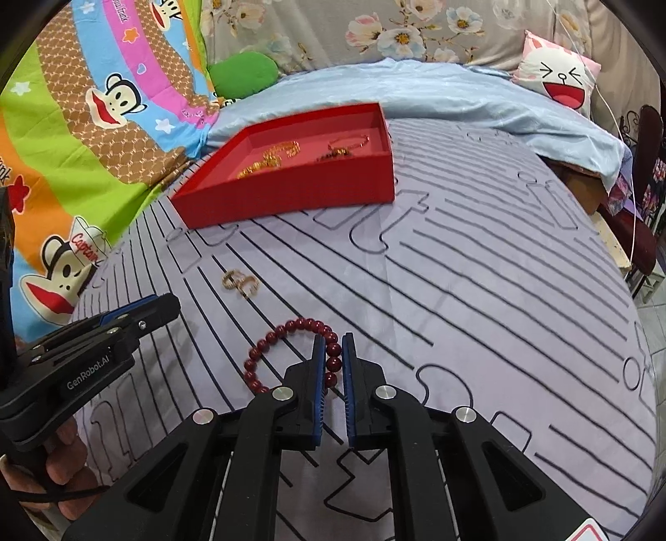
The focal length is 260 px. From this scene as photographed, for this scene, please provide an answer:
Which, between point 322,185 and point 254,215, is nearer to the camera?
point 322,185

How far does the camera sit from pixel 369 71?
0.772 meters

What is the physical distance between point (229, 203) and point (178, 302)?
128mm

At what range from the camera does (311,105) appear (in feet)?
1.537

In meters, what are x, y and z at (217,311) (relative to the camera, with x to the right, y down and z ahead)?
(-0.092, 0.024, 0.188)

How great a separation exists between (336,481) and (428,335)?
0.317ft

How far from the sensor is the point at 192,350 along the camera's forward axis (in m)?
0.168

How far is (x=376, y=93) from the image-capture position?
45.7 centimetres

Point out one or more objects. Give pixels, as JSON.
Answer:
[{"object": "bracelet", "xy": [291, 354]}]

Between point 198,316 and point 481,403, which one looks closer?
point 481,403

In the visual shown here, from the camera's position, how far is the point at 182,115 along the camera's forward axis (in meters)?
0.545

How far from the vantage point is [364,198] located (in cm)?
22.5

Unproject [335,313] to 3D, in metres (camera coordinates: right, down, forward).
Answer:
(0.001, 0.022, 0.167)

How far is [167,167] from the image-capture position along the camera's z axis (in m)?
0.448

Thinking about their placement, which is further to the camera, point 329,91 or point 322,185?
point 329,91

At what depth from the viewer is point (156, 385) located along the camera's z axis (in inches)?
5.96

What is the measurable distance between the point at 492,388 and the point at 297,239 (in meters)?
0.186

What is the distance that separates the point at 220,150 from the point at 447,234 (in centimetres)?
33.2
